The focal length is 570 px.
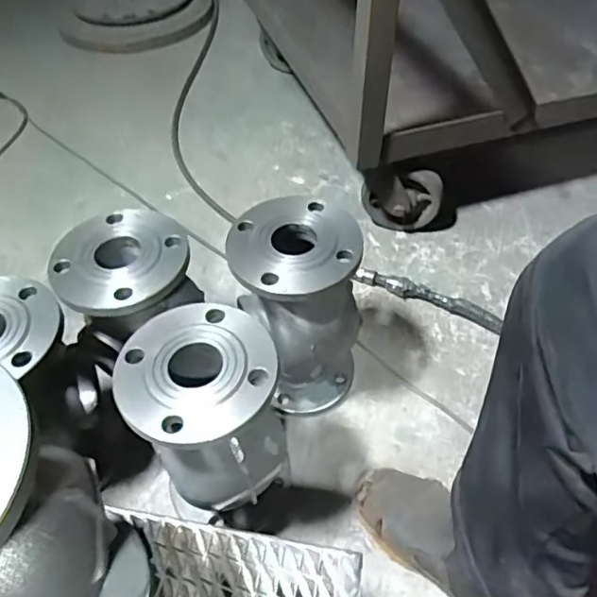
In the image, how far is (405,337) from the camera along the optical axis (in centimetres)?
88.9

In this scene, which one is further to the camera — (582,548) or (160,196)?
(160,196)

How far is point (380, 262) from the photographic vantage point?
0.983m

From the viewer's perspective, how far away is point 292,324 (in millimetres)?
680

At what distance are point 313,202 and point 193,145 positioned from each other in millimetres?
625

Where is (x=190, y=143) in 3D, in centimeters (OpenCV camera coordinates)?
(-23.2, -33.3, 121.6)

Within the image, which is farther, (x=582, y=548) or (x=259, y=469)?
(x=259, y=469)

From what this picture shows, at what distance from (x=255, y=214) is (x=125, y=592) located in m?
0.408

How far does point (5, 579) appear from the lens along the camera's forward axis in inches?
12.36

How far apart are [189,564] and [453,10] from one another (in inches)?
27.69

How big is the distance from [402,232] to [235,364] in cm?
58.1

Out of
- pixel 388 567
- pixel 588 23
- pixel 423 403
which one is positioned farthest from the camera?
pixel 588 23

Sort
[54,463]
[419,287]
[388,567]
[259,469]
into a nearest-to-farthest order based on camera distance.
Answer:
[54,463] < [259,469] < [388,567] < [419,287]

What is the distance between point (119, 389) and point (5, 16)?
167.6 centimetres

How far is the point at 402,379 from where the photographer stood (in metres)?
0.841

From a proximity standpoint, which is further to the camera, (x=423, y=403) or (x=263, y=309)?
(x=423, y=403)

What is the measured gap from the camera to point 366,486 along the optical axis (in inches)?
27.46

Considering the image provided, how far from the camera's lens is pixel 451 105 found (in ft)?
3.425

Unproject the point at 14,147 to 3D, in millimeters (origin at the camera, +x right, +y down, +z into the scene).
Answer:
(-627, -333, 1252)

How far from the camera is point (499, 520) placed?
524 millimetres

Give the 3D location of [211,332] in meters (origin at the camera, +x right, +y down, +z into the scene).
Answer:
(-0.086, 0.034, 0.557)

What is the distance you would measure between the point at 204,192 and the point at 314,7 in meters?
0.497

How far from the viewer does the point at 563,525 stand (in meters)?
0.447
